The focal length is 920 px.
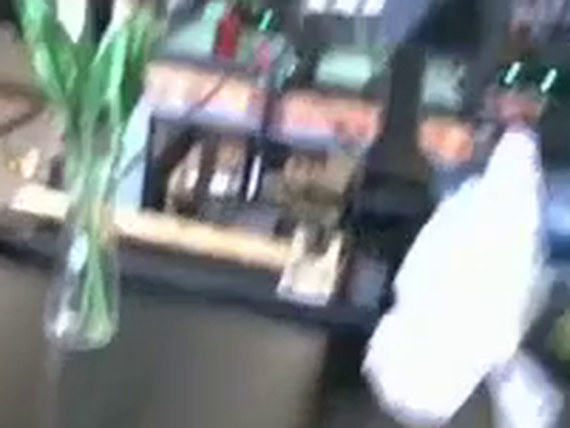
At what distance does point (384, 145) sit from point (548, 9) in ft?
0.909

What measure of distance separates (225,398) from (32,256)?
29.6 cm

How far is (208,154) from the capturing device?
2.899 metres

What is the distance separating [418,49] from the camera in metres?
0.586

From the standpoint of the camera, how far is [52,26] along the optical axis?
63.8 cm

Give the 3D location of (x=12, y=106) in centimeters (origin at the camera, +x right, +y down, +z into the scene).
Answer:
(-141.0, -54.7, 480.3)

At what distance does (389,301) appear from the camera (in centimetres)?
86.6

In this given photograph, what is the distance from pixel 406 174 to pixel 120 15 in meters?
0.315

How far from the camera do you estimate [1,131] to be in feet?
14.204

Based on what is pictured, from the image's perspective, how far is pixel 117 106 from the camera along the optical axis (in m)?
0.665

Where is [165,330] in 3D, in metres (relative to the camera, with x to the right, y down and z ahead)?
(-0.104, 0.101, 0.788)

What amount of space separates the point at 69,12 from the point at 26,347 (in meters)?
0.258

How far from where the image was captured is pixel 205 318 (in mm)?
821

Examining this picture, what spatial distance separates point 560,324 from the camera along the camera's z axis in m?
0.846

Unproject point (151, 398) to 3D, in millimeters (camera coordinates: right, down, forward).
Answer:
(-100, 138, 674)

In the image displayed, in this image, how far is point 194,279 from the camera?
0.881 meters
